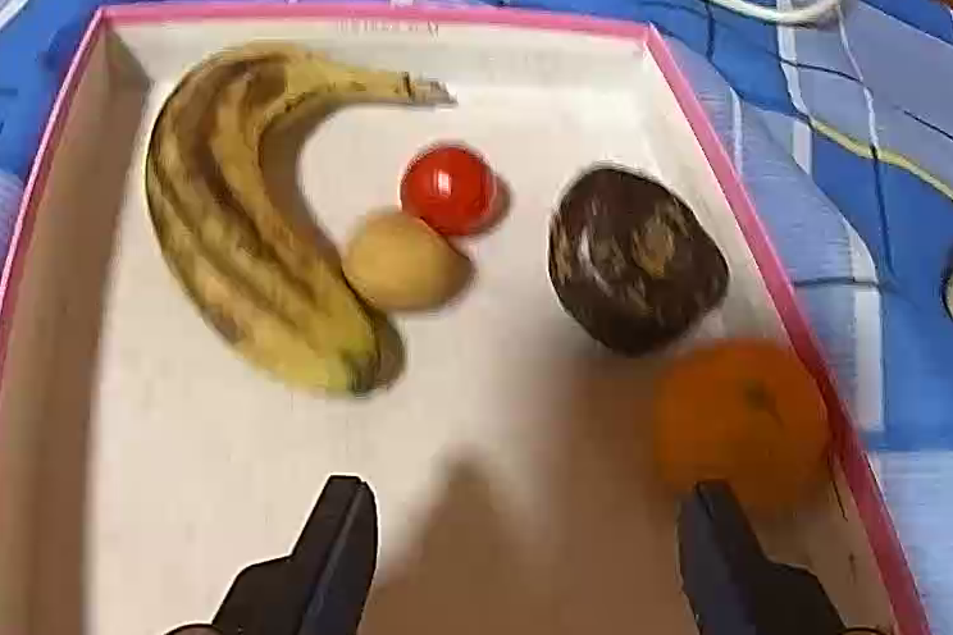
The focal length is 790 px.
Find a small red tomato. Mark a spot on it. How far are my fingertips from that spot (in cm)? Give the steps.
Where the fingertips would meet: at (523, 493), depth: about 13.1 cm
Small red tomato: at (448, 184), depth: about 20.2 cm
Forward = object depth - fingertip depth = 20.2 - 13.1 = 7.1 cm
Right of the fingertips: about -1.9 cm
Down from the fingertips: about -6.1 cm
Straight-line distance = sqrt(forward^2 + right^2 + down^2) = sqrt(7.1^2 + (-1.9)^2 + (-6.1)^2) = 9.6 cm
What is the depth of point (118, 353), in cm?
17.0
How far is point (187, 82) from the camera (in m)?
0.199
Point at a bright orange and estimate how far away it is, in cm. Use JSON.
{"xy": [739, 415], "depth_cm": 15.9}
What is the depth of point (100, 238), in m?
0.186
